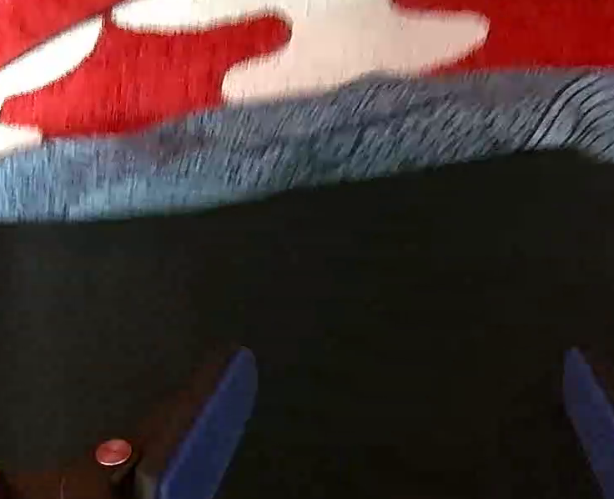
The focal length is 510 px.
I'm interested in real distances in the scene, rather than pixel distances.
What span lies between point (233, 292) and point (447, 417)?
8.3 centimetres

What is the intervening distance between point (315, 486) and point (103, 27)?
0.185 metres

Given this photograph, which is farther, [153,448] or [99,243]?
[99,243]

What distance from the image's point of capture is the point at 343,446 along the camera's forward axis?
15.9 centimetres

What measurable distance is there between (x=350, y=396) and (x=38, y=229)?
0.489 feet

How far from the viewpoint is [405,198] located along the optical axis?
0.583 feet

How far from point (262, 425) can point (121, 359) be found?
59mm

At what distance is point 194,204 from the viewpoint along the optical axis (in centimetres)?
19.4

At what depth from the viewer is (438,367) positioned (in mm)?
161

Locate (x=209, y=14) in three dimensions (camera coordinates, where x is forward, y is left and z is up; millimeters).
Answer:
(182, 40, 87)

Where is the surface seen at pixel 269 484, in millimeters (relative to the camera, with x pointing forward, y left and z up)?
(158, 15, -76)

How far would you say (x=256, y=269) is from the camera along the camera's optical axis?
18.2cm

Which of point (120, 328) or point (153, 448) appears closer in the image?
point (153, 448)

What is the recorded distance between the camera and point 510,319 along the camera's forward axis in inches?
6.33

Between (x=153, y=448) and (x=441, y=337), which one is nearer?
(x=153, y=448)

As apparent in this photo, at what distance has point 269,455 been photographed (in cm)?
16.2

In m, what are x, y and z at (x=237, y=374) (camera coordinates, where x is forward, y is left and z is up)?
(0.111, 0.016, -0.027)

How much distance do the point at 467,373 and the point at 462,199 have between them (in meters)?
0.060

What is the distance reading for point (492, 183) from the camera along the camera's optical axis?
0.174 meters

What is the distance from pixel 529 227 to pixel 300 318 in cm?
8.4

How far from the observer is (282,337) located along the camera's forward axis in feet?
0.568
